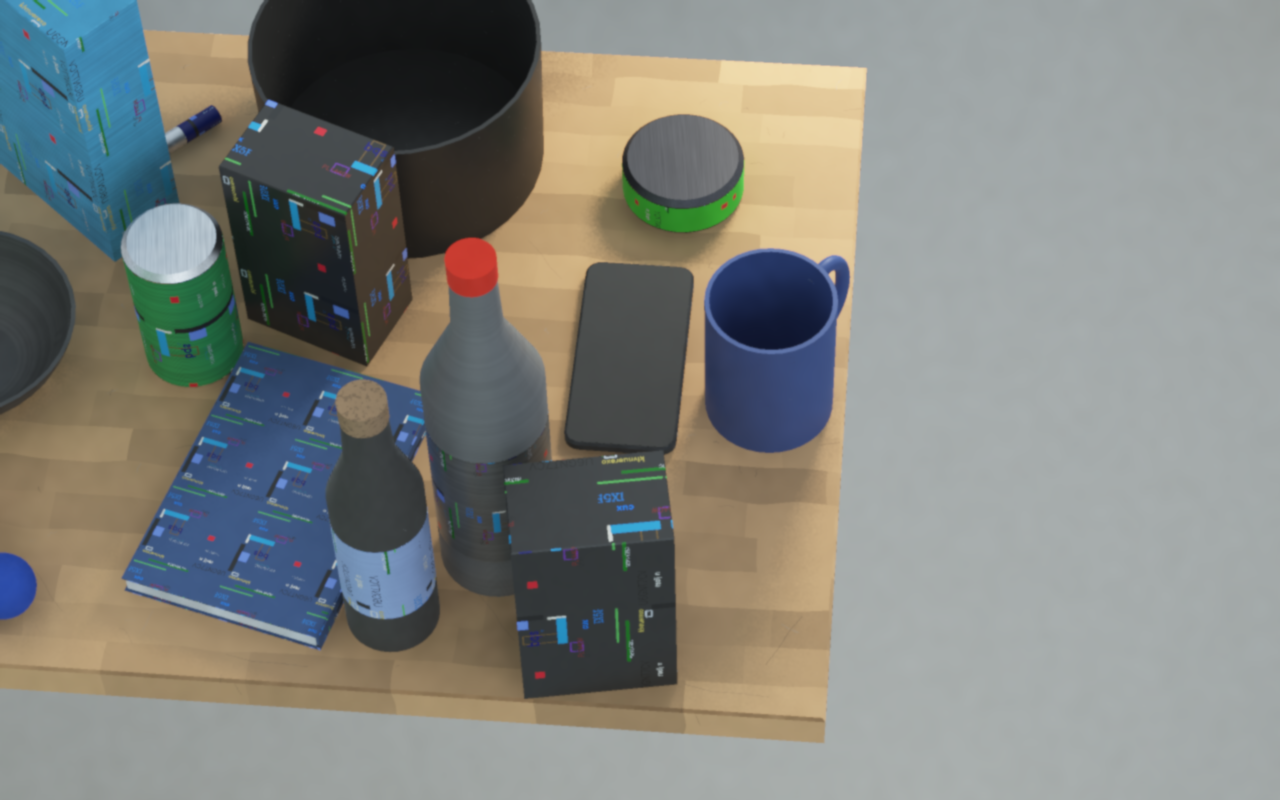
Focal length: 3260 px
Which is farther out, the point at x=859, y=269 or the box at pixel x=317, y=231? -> point at x=859, y=269
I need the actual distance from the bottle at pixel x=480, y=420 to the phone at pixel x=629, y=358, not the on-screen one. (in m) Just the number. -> 0.27
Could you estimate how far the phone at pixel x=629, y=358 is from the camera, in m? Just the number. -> 2.19
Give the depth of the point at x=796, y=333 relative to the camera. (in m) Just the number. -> 2.17
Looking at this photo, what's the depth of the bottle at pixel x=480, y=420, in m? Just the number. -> 1.93
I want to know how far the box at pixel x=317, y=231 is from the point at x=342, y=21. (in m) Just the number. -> 0.28
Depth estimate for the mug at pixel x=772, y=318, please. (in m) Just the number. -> 2.16
